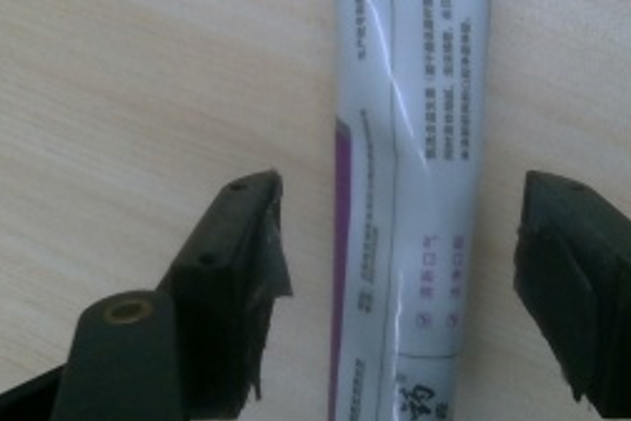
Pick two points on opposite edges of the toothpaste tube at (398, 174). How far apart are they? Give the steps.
Real size: about 3.1 cm
Opposite edges: (336, 171), (476, 178)
Size in the image = sqrt((476 - 336)^2 + (178 - 171)^2) = 140 px
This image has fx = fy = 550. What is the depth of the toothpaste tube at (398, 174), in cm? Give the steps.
Depth = focal length * real size / size in the image = 550 * 3.1 / 140 = 12.2 cm
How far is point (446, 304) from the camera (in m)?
0.116
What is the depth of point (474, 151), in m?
0.116
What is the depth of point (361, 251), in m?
0.121
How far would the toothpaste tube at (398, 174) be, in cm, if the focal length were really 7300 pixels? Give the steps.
Depth = focal length * real size / size in the image = 7300 * 3.1 / 140 = 161.6 cm
